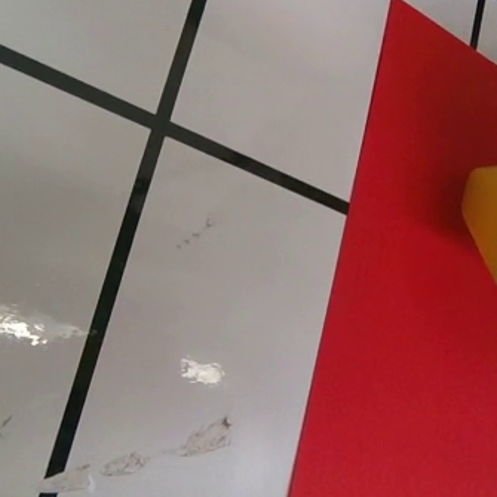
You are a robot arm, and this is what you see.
**Question:** What advance is still needed to bring the fingertips level with the paper at x=430, y=361?
(A) 1.5 inches
(B) 3.1 inches
**Answer:** (B)

**Question:** Should the end effector go left or right so it's aligned with the paper at x=430, y=361?
(A) right
(B) left
**Answer:** (A)

